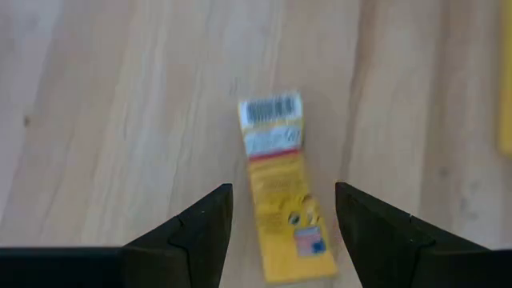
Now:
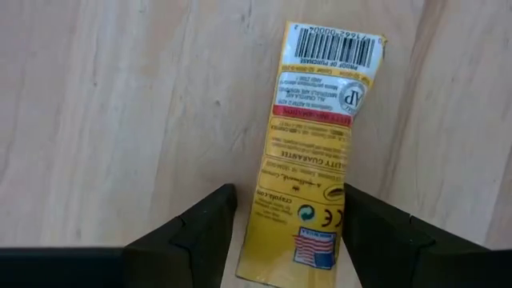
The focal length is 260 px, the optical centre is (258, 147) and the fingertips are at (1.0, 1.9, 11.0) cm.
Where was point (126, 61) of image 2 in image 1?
[148, 123]
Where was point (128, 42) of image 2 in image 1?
[149, 111]
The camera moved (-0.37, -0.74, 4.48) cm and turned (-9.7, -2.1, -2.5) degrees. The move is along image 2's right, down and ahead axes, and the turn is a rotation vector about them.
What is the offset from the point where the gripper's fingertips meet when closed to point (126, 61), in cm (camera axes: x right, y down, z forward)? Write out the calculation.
Same point in image 1: (148, 123)
Lens distortion: small
Without the rotation = (148, 123) rotated by (9.7, 2.1, 2.5) degrees = (158, 73)
Parallax in x = 158 - 126 = 32 px
Pixels from centre = 158 - 258 = -100 px
Depth = (focal length × move right - pixels from centre × move ahead) / parallax = (260 × (-0.37) - (-100) × 4.48) / 32 = (-96.2 - (-448)) / 32 = 351.8 / 32 = 11.0 cm
Right of the camera = (x - centre x) × depth / focal length = (126 - 258) × 11.0 / 260 = -5.6 cm
Down from the camera = (y - centre y) × depth / focal length = (61 - 147) × 11.0 / 260 = -3.6 cm
Offset = (right, down, depth) - fingertips = (-5.6, -3.6, 11.0) - (1.0, 1.9, 11.0) = (-6.6, -5.5, 0.0) cm
Between the fingers? no
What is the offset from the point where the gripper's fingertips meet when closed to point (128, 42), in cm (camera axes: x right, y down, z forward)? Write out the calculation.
Same point in image 1: (149, 111)
Lens distortion: small
Without the rotation = (149, 111) rotated by (9.7, 2.1, 2.5) degrees = (159, 61)
Parallax in x = 159 - 128 = 31 px
Pixels from centre = 159 - 258 = -99 px
Depth = (focal length × move right - pixels from centre × move ahead) / parallax = (260 × (-0.37) - (-99) × 4.48) / 31 = (-96.2 - (-443.52)) / 31 = 347.32 / 31 = 11.2 cm
Right of the camera = (x - centre x) × depth / focal length = (128 - 258) × 11.2 / 260 = -5.6 cm
Down from the camera = (y - centre y) × depth / focal length = (42 - 147) × 11.2 / 260 = -4.5 cm
Offset = (right, down, depth) - fingertips = (-5.6, -4.5, 11.2) - (1.0, 1.9, 11.0) = (-6.6, -6.4, 0.2) cm
Between the fingers? no
